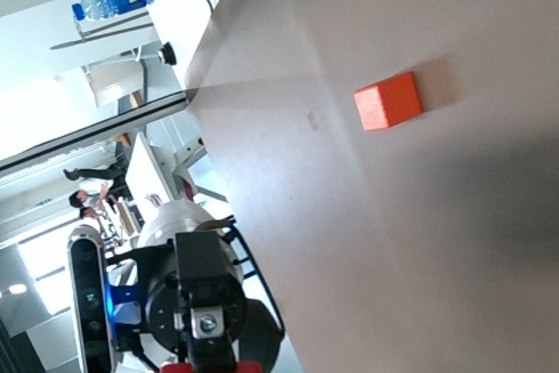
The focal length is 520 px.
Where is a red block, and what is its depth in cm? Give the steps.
Location: (386, 103)
Edges: (360, 113), (417, 92)
Size in pixels = √((417 - 360)² + (113 - 92)²) = 61 px
Real size ≈ 6.8 cm
Distance from the camera = focal length · real size / size in pixels = 520 · 6.8 / 61 = 58.0 cm
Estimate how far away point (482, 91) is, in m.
0.49
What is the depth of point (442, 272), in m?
0.68
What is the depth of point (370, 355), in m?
1.01
